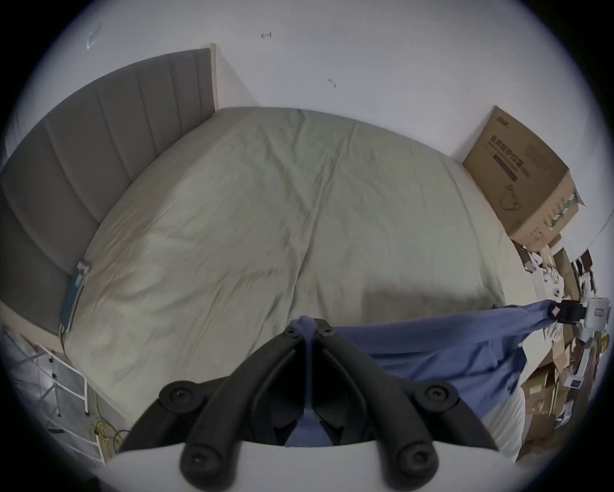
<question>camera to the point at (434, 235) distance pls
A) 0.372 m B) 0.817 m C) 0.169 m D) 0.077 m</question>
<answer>A</answer>
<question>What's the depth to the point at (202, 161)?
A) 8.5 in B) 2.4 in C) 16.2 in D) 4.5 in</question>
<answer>C</answer>
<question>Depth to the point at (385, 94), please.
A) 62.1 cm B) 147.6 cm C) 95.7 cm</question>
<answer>A</answer>
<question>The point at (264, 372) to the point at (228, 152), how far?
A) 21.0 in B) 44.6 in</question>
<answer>A</answer>
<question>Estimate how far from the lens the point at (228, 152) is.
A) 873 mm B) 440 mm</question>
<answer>B</answer>
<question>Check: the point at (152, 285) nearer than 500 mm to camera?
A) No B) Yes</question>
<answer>B</answer>
